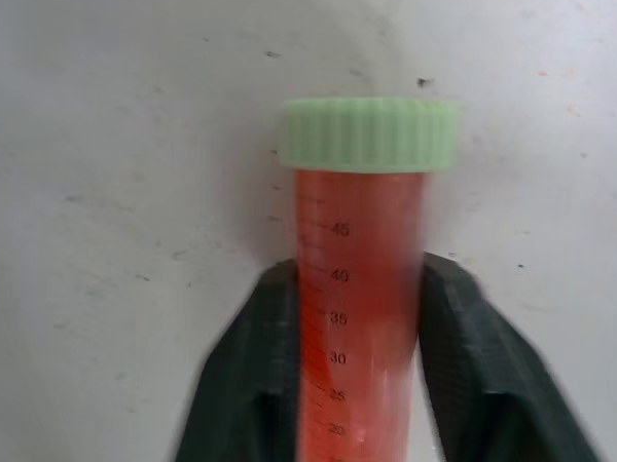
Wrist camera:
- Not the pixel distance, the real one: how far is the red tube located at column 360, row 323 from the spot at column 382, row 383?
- 0.7 inches
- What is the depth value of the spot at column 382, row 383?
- 3.4 inches
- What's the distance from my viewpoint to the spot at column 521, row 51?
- 3.6 inches
